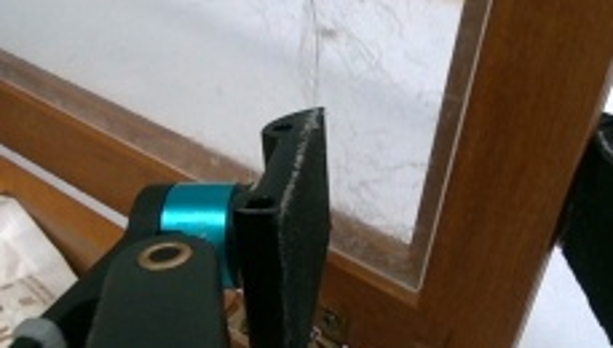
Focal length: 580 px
From the viewpoint of this photo, the surface at (611,54) is 2.7 inches away.
The estimated depth of the surface at (579,306) from the camera is 6.8 inches.
The estimated depth of the surface at (547,129) from the camera is 3.0 inches.
The 3D distance between the surface at (472,343) and the surface at (547,129) comes to 1.5 inches.
